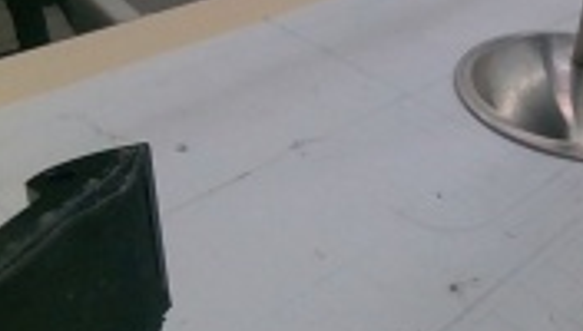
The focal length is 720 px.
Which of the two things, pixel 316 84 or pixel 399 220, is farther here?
pixel 316 84

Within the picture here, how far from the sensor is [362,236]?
31.1cm

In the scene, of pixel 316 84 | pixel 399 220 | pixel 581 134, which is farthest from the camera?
pixel 316 84

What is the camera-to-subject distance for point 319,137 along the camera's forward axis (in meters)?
0.372

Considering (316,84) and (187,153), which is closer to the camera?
(187,153)

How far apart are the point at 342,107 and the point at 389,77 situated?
0.143ft

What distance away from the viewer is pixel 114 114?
1.300 feet

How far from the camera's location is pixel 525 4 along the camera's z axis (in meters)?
0.498

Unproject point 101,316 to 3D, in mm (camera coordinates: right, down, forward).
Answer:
(-18, 15, 78)

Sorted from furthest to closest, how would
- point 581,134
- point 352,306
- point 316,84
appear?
1. point 316,84
2. point 581,134
3. point 352,306

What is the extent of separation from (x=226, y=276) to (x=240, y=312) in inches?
0.82

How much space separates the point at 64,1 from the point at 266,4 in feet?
2.742

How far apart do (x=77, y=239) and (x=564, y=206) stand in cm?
28.5

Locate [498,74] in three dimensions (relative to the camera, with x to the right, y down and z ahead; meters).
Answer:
(0.122, -0.054, 0.409)

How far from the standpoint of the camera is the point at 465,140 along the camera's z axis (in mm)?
365

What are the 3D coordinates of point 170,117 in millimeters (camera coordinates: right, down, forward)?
(-60, -25, 393)

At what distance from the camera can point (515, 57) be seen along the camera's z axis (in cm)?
42.1

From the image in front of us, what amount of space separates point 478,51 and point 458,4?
7.8 cm

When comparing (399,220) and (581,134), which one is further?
(581,134)

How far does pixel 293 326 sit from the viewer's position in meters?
0.274

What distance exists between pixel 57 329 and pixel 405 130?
31.7 centimetres

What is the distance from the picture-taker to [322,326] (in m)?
0.272

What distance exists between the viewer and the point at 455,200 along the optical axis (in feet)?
1.071
